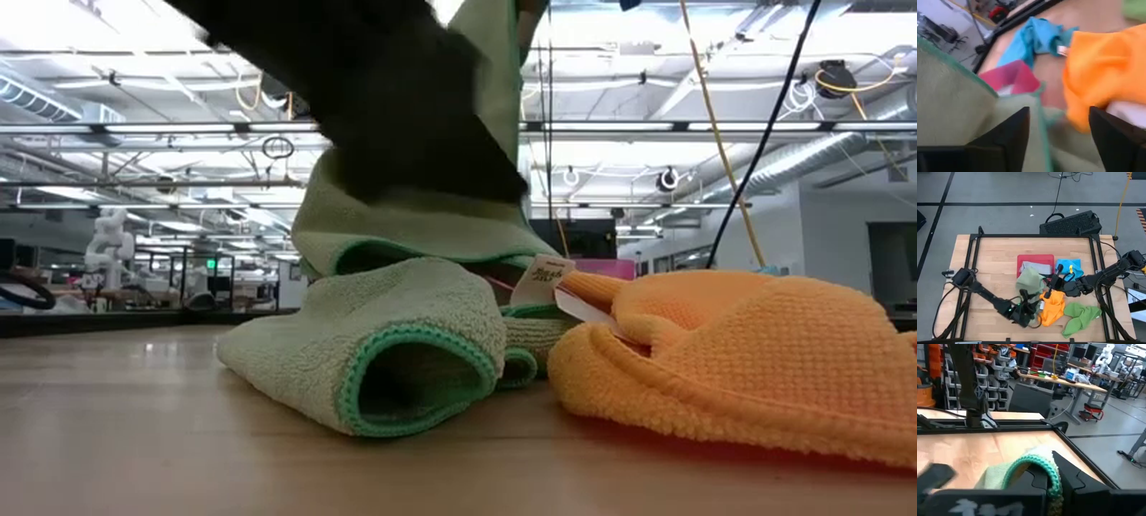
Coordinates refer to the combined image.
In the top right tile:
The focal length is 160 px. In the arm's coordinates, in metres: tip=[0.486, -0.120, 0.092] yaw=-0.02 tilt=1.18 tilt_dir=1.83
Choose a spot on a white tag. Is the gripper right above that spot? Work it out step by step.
White tag: pixel (1142, 118)
Spot straight below the gripper: (1103, 154)
Error right in the image: about 0.049 m
Error up in the image: about 0.014 m
Image right, in the arm's axes = (cos(yaw), sin(yaw)) = (cos(-0.02), sin(-0.02)) = (1.000, -0.020)
Image up, in the arm's axes = (-sin(yaw), cos(yaw)) = (0.020, 1.000)
Move = error right * image right + error up * image up = 0.049 * (1.000, -0.020) + 0.014 * (0.020, 1.000) = (0.049, 0.013) m
Goal = tip + move = (0.486, -0.120) + (0.049, 0.013) = (0.535, -0.107) m
Distance to move = sqrt(0.049^2 + 0.013^2) = 0.051 m
Lined up (within 0.02 m)? 0.051 >= 0.02, so no
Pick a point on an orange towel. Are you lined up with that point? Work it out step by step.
Orange towel: pixel (1130, 62)
Spot straight below the gripper: (1103, 154)
Error right in the image: about 0.062 m
Error up in the image: about 0.071 m
Image right, in the arm's axes = (cos(yaw), sin(yaw)) = (cos(-0.02), sin(-0.02)) = (1.000, -0.020)
Image up, in the arm's axes = (-sin(yaw), cos(yaw)) = (0.020, 1.000)
Move = error right * image right + error up * image up = 0.062 * (1.000, -0.020) + 0.071 * (0.020, 1.000) = (0.063, 0.070) m
Goal = tip + move = (0.486, -0.120) + (0.063, 0.070) = (0.549, -0.050) m
Distance to move = sqrt(0.063^2 + 0.070^2) = 0.094 m
Lined up (within 0.02 m)? 0.094 >= 0.02, so no
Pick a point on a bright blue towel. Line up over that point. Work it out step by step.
Bright blue towel: pixel (1030, 38)
Spot straight below the gripper: (1103, 154)
Error right in the image: about -0.091 m
Error up in the image: about 0.267 m
Image right, in the arm's axes = (cos(yaw), sin(yaw)) = (cos(-0.02), sin(-0.02)) = (1.000, -0.020)
Image up, in the arm's axes = (-sin(yaw), cos(yaw)) = (0.020, 1.000)
Move = error right * image right + error up * image up = -0.091 * (1.000, -0.020) + 0.267 * (0.020, 1.000) = (-0.086, 0.269) m
Goal = tip + move = (0.486, -0.120) + (-0.086, 0.269) = (0.400, 0.149) m
Distance to move = sqrt((-0.086)^2 + 0.269^2) = 0.282 m
Already lined up (within 0.02 m)? 0.282 >= 0.02, so no
